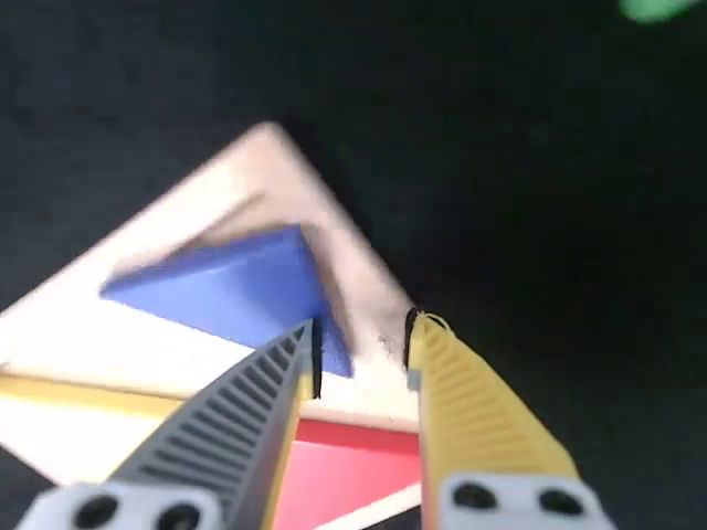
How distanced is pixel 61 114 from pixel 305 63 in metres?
0.053

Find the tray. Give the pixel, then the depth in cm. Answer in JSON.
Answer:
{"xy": [344, 260], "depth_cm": 11.7}

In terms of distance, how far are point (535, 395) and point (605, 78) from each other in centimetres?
8.3

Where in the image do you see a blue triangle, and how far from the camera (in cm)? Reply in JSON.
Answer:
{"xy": [239, 293], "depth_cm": 11.5}

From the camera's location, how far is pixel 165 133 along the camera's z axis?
0.107 m

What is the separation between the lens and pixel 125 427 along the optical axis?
136 millimetres

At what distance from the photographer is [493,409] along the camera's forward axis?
0.094 m

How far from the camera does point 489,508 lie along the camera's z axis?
0.235 feet

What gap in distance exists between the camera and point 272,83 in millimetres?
101

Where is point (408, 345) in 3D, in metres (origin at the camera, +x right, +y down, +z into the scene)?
(0.017, 0.022, 0.125)

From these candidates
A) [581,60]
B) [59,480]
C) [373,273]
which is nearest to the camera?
[581,60]

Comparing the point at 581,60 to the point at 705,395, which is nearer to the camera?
the point at 581,60

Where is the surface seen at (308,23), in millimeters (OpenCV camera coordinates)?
(-6, -45, 96)

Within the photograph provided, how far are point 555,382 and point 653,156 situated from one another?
6.3 centimetres

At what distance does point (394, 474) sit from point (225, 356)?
0.201 feet

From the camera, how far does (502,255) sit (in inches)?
4.66

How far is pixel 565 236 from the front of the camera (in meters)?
0.116

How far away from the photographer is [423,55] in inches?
3.87

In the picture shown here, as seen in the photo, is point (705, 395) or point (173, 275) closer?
point (173, 275)
